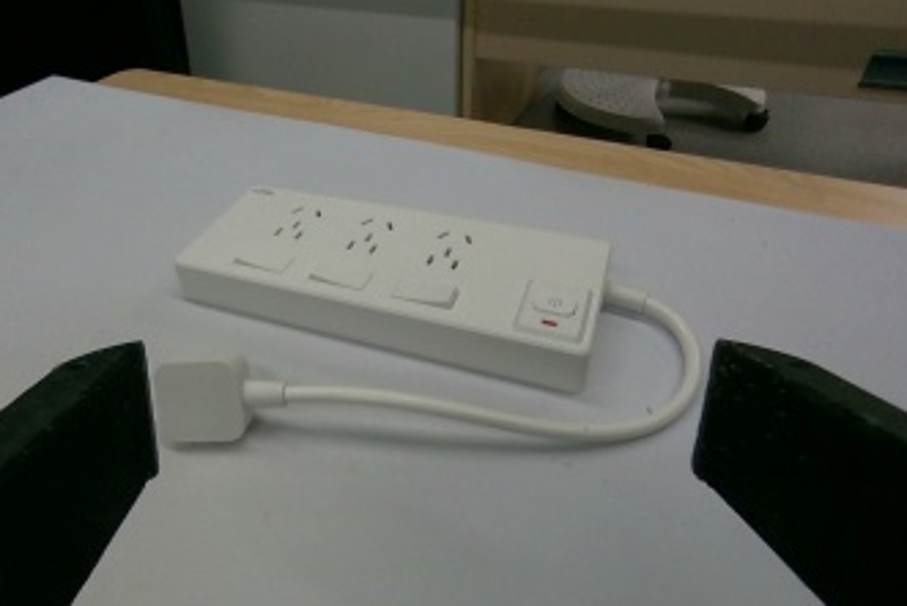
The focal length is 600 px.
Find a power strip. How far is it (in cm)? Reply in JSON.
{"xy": [467, 292], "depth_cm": 27.8}
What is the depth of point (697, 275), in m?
0.315
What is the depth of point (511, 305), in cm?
26.9
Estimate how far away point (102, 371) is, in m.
0.081
